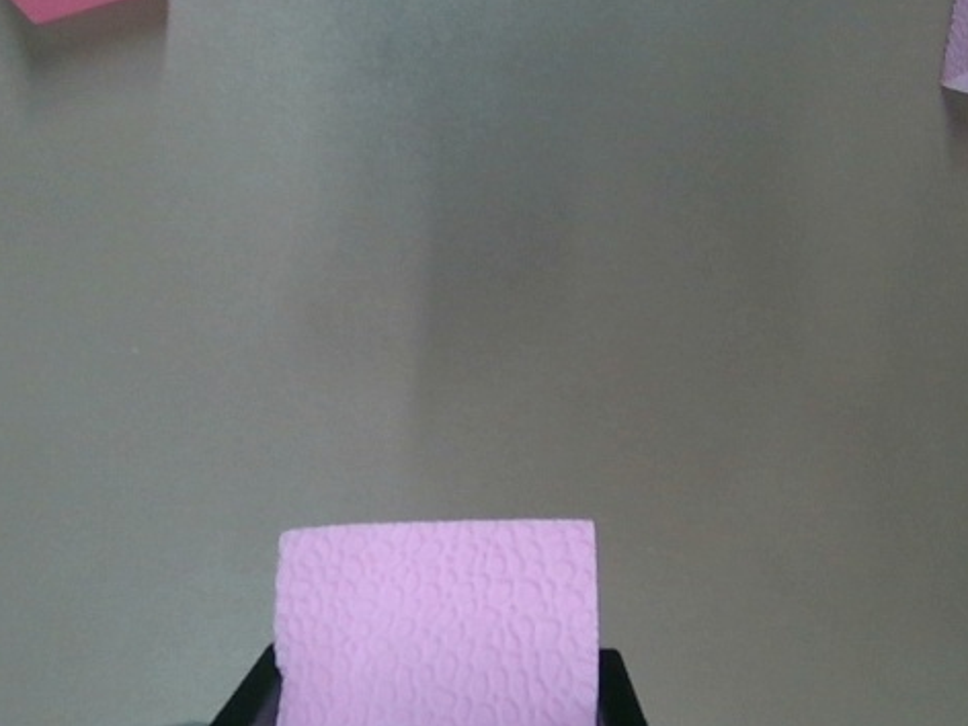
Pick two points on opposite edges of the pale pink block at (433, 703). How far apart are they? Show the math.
Actual size: about 5.4 cm
Edge pixels: (281, 702), (595, 706)
Size in the image = sqrt((595 - 281)^2 + (706 - 702)^2) = 314 px
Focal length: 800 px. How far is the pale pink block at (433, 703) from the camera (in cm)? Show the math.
Depth = focal length * actual size / size in the image = 800 * 5.4 / 314 = 13.8 cm
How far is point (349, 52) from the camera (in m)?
0.361
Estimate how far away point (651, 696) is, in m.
0.401
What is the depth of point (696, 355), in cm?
39.4
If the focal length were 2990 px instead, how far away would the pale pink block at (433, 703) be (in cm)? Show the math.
Depth = focal length * actual size / size in the image = 2990 * 5.4 / 314 = 51.4 cm
